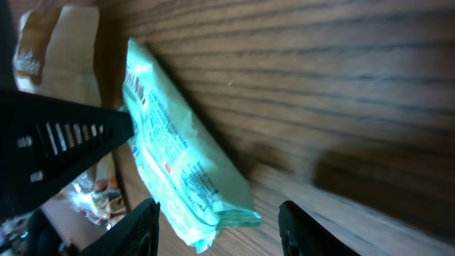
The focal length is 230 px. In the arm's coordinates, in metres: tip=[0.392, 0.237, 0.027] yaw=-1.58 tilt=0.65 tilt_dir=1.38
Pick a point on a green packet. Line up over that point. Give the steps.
Green packet: pixel (197, 185)
Going straight down, the gripper lands at: (244, 194)
Error right in the picture ~ -0.024 m
Error up in the picture ~ -0.001 m
Picture right, in the arm's axes = (cos(yaw), sin(yaw)) = (cos(-1.58), sin(-1.58)) = (-0.009, -1.000)
Picture up, in the arm's axes = (-sin(yaw), cos(yaw)) = (1.000, -0.009)
Move = error right * picture right + error up * picture up = -0.024 * (-0.009, -1.000) + (-0.001) * (1.000, -0.009) = (-0.001, 0.024) m
Target = tip + move = (0.392, 0.237) + (-0.001, 0.024) = (0.391, 0.261) m
Distance to move = sqrt((-0.001)**2 + 0.024**2) = 0.024 m
Lined up before the move (within 0.02 m)? 0.024 >= 0.02, so no
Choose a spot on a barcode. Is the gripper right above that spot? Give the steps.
Barcode: pixel (131, 80)
Going straight down, the gripper lands at: (244, 194)
Error right in the picture ~ -0.086 m
Error up in the picture ~ 0.045 m
Picture right, in the arm's axes = (cos(yaw), sin(yaw)) = (cos(-1.58), sin(-1.58)) = (-0.009, -1.000)
Picture up, in the arm's axes = (-sin(yaw), cos(yaw)) = (1.000, -0.009)
Move = error right * picture right + error up * picture up = -0.086 * (-0.009, -1.000) + 0.045 * (1.000, -0.009) = (0.046, 0.086) m
Target = tip + move = (0.392, 0.237) + (0.046, 0.086) = (0.438, 0.323) m
Distance to move = sqrt(0.046**2 + 0.086**2) = 0.098 m
Lined up (within 0.02 m)? 0.098 >= 0.02, so no
